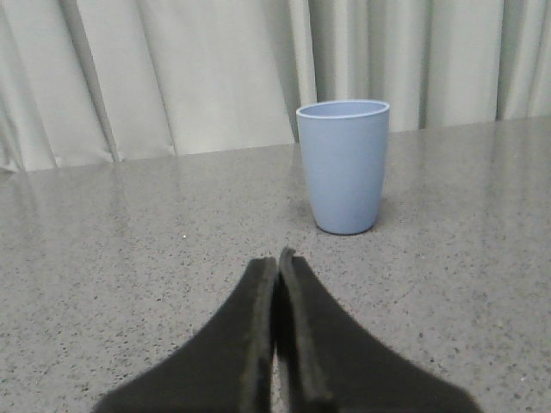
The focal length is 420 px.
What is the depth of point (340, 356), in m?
0.070
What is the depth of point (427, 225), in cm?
37.4
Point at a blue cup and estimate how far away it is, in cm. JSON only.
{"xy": [343, 133], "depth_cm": 32.5}
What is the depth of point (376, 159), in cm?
34.3
